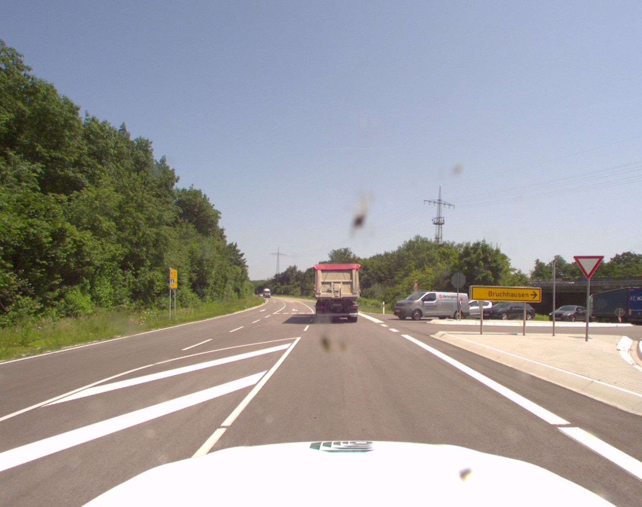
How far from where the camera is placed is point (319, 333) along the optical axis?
1563cm

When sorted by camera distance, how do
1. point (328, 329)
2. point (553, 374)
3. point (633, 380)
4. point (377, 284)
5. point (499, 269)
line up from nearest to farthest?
point (633, 380) < point (553, 374) < point (328, 329) < point (499, 269) < point (377, 284)

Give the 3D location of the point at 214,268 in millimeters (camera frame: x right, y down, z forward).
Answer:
(-12164, 1844, 45274)

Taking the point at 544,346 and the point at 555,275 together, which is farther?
the point at 555,275

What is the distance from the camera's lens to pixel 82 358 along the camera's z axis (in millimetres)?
10403

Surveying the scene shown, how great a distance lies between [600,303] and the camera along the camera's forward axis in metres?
49.1

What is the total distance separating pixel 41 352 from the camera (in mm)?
11934

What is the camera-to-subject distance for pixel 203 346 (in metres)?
12.3

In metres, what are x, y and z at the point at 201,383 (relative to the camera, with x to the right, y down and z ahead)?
(-2.13, 2.32, 6.81)

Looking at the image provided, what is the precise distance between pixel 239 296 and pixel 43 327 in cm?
5739

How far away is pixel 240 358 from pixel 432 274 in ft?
141

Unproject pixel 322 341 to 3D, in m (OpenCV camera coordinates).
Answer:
(0.07, 2.97, 12.89)

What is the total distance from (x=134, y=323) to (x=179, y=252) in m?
17.2

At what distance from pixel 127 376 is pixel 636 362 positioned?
10996 millimetres

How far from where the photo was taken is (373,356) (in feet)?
30.6

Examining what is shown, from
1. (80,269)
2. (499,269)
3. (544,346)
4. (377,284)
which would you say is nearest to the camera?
(544,346)

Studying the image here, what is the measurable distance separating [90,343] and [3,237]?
630 centimetres

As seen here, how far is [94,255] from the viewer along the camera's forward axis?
22.2m

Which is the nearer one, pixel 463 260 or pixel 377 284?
pixel 463 260

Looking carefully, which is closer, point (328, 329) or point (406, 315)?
point (328, 329)

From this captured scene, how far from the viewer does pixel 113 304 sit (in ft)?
79.0

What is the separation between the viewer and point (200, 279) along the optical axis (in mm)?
44351

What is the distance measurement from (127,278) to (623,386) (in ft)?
86.4
